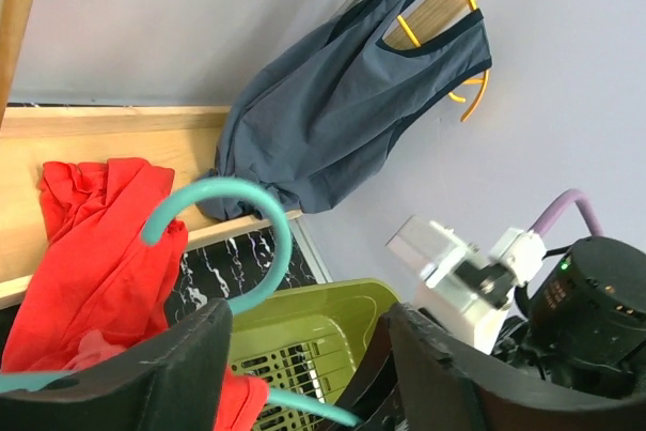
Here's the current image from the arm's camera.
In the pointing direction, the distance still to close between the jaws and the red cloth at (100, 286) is 212 mm.
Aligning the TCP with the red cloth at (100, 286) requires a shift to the left.
